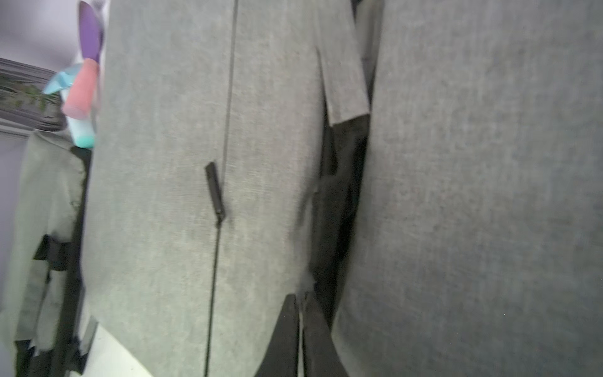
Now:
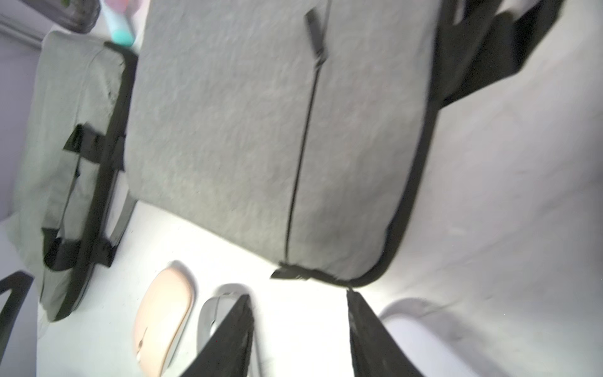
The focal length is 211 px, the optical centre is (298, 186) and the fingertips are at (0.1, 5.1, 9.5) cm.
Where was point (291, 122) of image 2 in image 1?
[200, 281]
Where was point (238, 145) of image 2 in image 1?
[160, 293]
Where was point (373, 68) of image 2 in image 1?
[265, 233]
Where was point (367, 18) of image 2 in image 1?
[260, 174]
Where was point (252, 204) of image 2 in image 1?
[174, 362]
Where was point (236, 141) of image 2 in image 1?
[158, 289]
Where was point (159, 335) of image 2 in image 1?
out of view
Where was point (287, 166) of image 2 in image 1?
[200, 328]
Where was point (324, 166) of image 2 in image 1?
[230, 338]
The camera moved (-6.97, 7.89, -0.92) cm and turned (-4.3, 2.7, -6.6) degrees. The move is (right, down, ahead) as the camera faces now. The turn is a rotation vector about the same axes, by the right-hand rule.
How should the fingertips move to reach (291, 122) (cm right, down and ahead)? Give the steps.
Match in image 1: (200, 281)
Lens distortion: small, but non-square pixels can throw off triangulation
Depth ≈ 14.5 cm
Right of the camera ≈ -0.4 cm
Down from the camera ≈ -4.1 cm
From the fingertips = (right, down, depth) - fingertips = (-0.4, -4.1, 14.5) - (0.1, 5.1, 9.5) = (-0.5, -9.2, 5.0) cm
Between the fingers? no
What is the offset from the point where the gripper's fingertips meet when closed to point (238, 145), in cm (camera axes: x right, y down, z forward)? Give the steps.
Match in image 1: (160, 293)
Lens distortion: small, but non-square pixels can throw off triangulation
Depth ≈ 16.4 cm
Right of the camera ≈ -4.6 cm
Down from the camera ≈ -3.0 cm
From the fingertips = (right, down, depth) - fingertips = (-4.6, -3.0, 16.4) - (0.1, 5.1, 9.5) = (-4.7, -8.1, 6.9) cm
Between the fingers? no
